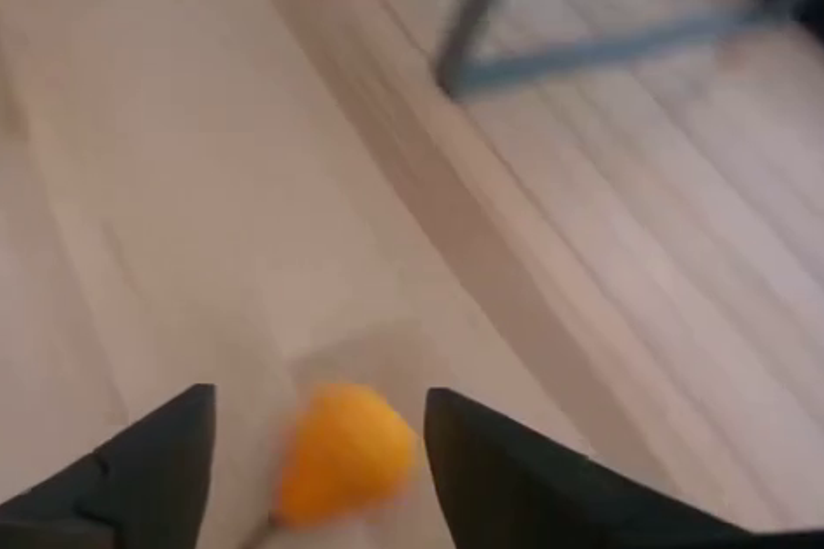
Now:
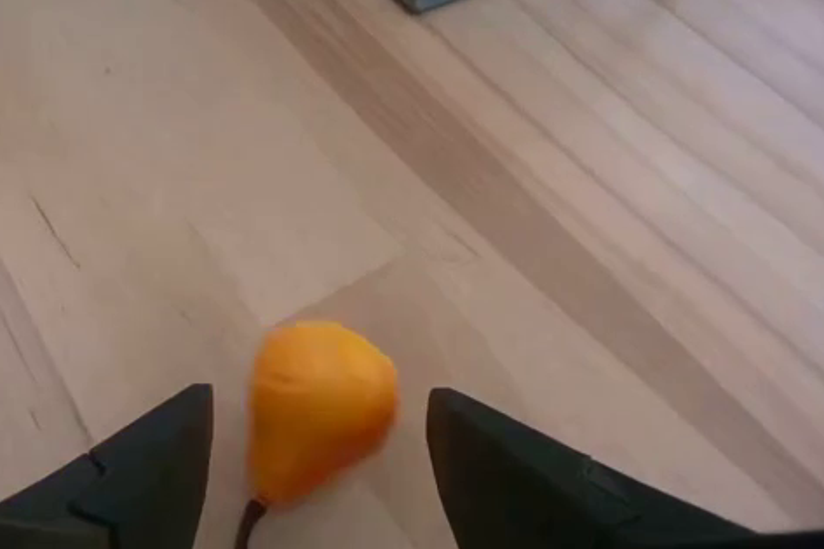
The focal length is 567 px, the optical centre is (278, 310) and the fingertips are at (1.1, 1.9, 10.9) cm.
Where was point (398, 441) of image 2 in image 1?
[399, 497]
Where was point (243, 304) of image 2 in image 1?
[269, 340]
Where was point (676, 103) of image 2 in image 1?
[670, 213]
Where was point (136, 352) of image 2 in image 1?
[178, 373]
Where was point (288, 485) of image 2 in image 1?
[306, 511]
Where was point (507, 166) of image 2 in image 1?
[511, 245]
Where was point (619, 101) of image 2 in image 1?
[617, 201]
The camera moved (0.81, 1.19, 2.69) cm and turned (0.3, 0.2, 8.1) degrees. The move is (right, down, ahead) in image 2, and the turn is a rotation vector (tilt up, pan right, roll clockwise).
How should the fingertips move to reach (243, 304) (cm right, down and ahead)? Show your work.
Match in image 1: (269, 340)
Lens distortion: small
Without the rotation = (269, 340) rotated by (-0.3, -0.2, -8.1) degrees = (272, 344)
Shift in y = 344 − 304 = 40 px
Pixels from centre = 344 − 310 = 34 px
Depth = (focal length × move down − pixels from centre × move ahead) / shift = (567 × 1.19 − 34 × 2.69) / 40 = (674.73 − 91.46) / 40 = 583.27 / 40 = 14.6 cm
Right of the camera = (x − centre x) × depth / focal length = (243 − 278) × 14.6 / 567 = -0.9 cm
Down from the camera = (y − centre y) × depth / focal length = (304 − 310) × 14.6 / 567 = -0.2 cm
Offset = (right, down, depth) − fingertips = (-0.9, -0.2, 14.6) − (1.1, 1.9, 10.9) = (-2.0, -2.1, 3.7) cm
Would closing now pinch that exact spot? no
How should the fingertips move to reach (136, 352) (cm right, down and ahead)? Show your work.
Match in image 1: (178, 373)
Lens distortion: small
Without the rotation = (178, 373) rotated by (-0.3, -0.2, -8.1) degrees = (186, 390)
Shift in x = 186 − 136 = 50 px
Pixels from centre = 186 − 278 = -92 px
Depth = (focal length × move right − pixels from centre × move ahead) / shift = (567 × 0.81 − (-92) × 2.69) / 50 = (459.27 − (-247.48)) / 50 = 706.75 / 50 = 14.1 cm
Right of the camera = (x − centre x) × depth / focal length = (136 − 278) × 14.1 / 567 = -3.5 cm
Down from the camera = (y − centre y) × depth / focal length = (352 − 310) × 14.1 / 567 = 1.0 cm
Offset = (right, down, depth) − fingertips = (-3.5, 1.0, 14.1) − (1.1, 1.9, 10.9) = (-4.6, -0.9, 3.2) cm
Would closing now pinch that exact spot? no
